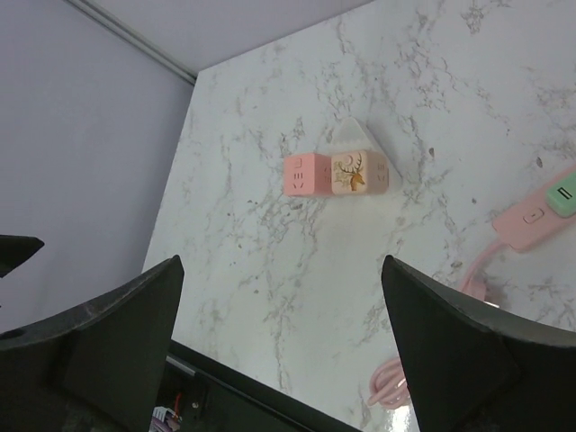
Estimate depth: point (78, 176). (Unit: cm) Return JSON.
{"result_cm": 83.6}
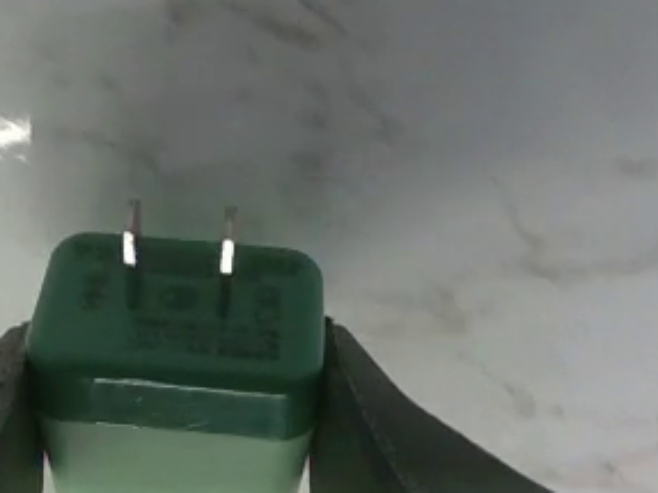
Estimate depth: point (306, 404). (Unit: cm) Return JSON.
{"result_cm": 12.3}
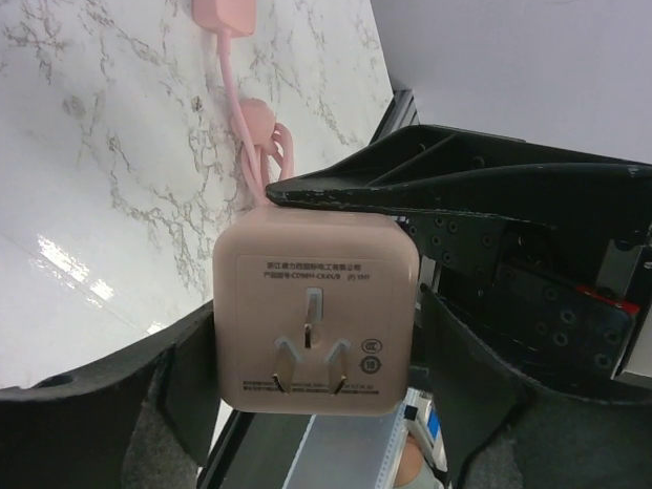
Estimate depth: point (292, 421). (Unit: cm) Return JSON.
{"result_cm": 48.7}
